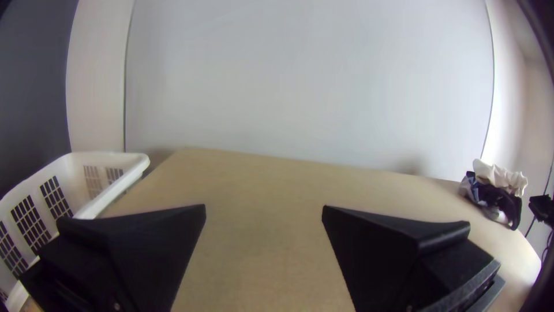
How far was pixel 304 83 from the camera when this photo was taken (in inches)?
23.46

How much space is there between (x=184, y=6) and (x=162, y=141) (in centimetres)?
51.9

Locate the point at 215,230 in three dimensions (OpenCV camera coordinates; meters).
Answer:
(-0.065, 0.095, 0.253)

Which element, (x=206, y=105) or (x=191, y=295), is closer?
(x=191, y=295)

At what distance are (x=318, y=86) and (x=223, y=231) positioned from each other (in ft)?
1.746

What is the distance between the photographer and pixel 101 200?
0.783 feet

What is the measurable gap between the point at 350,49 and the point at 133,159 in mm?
706

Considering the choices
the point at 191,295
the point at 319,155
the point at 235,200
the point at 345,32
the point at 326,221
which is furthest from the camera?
the point at 319,155

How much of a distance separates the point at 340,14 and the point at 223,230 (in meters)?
0.691

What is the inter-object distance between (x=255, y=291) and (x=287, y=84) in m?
0.576

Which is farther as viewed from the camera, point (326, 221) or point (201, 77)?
point (201, 77)

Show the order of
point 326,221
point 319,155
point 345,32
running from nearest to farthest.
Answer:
point 326,221, point 345,32, point 319,155

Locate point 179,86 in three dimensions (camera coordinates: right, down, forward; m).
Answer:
(-0.291, -0.256, 0.619)

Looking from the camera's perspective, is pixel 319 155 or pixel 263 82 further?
pixel 319 155

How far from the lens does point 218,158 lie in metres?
0.468

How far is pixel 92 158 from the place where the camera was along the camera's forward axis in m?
0.415

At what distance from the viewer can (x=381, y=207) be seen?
346mm

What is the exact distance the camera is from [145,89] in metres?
0.629

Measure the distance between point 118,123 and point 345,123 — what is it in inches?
36.48

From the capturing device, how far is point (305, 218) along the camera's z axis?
0.302 m

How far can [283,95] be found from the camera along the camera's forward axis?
615 millimetres

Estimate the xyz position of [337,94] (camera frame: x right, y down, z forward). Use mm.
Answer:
(247, -216, 602)

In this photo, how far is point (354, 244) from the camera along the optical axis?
7.3 cm
